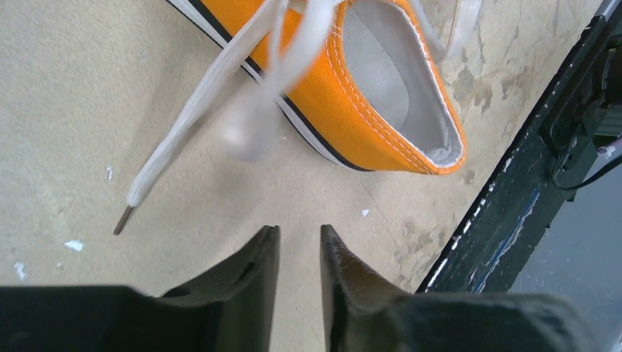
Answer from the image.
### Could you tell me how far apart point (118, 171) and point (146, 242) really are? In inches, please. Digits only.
1.5

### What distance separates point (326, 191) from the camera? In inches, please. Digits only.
7.9

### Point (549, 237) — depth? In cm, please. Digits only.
34.0

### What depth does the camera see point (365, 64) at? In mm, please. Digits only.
189

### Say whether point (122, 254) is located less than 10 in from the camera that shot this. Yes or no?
Yes.

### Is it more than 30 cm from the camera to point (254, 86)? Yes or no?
No.

